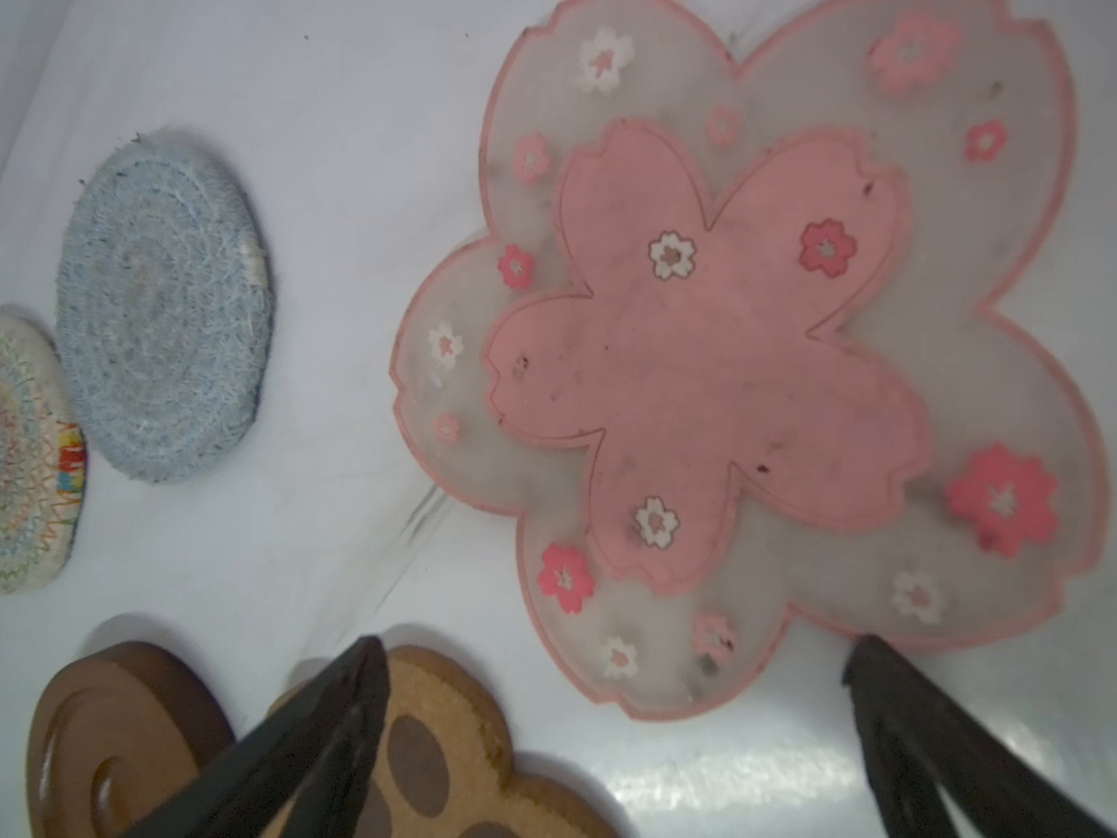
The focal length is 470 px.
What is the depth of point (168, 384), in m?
0.156
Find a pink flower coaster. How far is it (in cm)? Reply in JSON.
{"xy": [730, 376], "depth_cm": 10.3}
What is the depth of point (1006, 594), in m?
0.088
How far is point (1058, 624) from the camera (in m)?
0.085
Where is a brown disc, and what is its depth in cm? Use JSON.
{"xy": [130, 728], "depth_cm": 16.0}
